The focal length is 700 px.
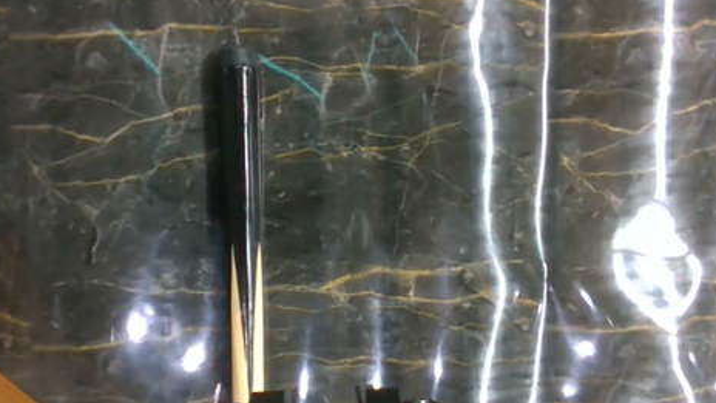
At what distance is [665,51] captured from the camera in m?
0.344

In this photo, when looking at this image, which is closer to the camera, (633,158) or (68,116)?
(68,116)

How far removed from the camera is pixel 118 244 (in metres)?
0.332

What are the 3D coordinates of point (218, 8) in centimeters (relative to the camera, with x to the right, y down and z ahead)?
(-6.5, -9.0, 32.4)

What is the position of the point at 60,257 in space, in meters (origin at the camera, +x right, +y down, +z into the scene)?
(-0.142, 0.027, 0.331)

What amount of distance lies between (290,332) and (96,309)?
95mm

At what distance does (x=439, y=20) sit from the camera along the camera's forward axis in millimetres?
333

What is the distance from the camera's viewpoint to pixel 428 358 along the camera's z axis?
1.163 ft

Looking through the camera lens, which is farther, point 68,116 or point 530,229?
point 530,229

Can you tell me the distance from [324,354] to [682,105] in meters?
0.215

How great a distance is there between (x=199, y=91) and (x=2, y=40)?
92 millimetres

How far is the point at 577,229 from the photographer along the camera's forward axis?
352mm

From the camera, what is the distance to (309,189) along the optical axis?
34.0 centimetres

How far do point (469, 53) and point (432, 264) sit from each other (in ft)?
0.342

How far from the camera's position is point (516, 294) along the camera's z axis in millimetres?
353

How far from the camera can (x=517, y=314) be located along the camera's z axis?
355mm

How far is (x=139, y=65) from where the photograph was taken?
32.3 cm

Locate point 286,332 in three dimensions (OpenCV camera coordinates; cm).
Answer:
(-3.6, 6.6, 34.8)

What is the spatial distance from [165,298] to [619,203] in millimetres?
229

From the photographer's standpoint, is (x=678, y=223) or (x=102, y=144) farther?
(x=678, y=223)

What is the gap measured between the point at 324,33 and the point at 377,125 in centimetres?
5.0
